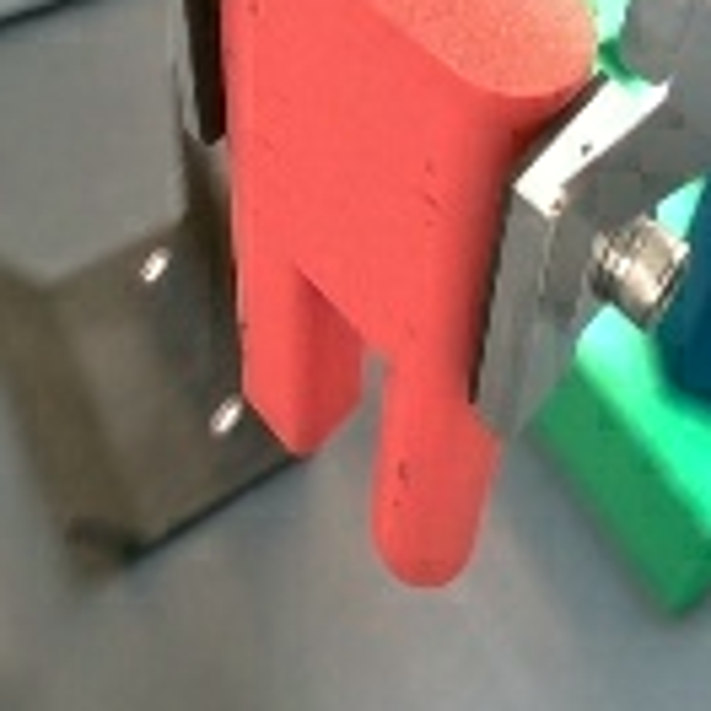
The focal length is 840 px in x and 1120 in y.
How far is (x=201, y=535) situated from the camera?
33.4cm

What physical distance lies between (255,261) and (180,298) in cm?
22.9

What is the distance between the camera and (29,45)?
1.593ft

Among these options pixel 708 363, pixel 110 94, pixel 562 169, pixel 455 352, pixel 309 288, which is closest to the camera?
pixel 562 169

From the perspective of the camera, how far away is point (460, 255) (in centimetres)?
11.9

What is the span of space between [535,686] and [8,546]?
0.208 m

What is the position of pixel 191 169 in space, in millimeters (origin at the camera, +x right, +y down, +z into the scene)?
(-75, -63, 380)

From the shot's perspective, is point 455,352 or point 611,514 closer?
point 455,352

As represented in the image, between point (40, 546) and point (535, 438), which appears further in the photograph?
point (535, 438)

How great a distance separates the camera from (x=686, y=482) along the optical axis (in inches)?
11.78

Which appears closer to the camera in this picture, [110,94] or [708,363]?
[708,363]

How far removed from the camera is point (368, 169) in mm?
124

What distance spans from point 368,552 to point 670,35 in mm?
257

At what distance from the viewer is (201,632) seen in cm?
31.4

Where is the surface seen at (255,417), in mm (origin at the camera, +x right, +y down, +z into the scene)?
(-43, 20, 355)

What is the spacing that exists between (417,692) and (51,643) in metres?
0.137

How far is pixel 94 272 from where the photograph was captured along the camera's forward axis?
1.284ft

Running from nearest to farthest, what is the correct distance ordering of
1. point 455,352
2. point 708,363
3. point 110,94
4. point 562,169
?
point 562,169, point 455,352, point 708,363, point 110,94

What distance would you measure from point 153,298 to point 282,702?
156 millimetres

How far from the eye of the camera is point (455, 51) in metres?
0.104

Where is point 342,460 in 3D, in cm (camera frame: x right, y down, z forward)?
(-0.6, 3.3, 35.6)

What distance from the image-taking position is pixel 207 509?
334 mm

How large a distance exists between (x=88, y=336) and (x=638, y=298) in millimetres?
306
